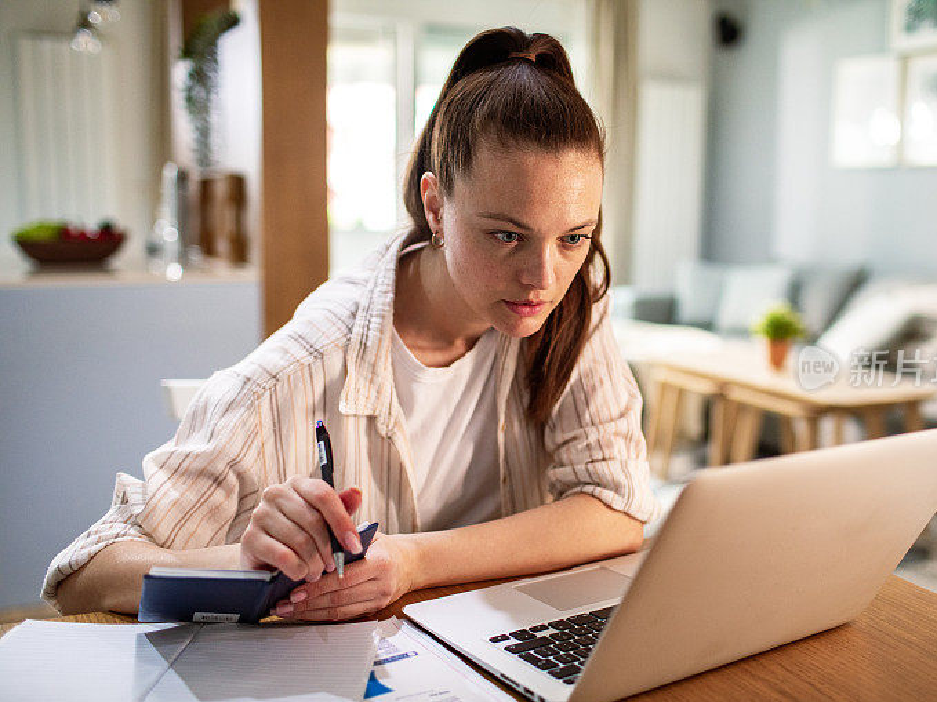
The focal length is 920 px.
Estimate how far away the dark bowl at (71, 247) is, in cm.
243.0
